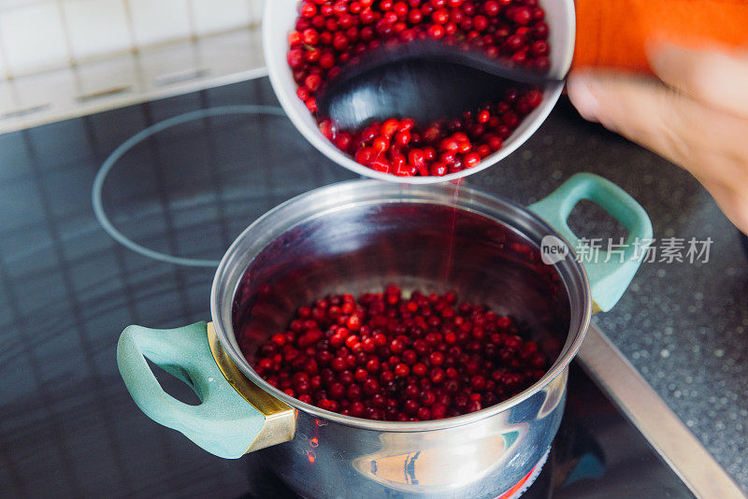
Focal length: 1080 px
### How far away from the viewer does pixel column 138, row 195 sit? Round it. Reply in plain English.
I'd estimate 77 centimetres.

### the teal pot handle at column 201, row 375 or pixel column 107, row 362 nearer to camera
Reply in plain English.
The teal pot handle at column 201, row 375 is nearer the lens.

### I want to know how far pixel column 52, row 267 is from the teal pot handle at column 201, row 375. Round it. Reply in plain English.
It comes to 20 centimetres.

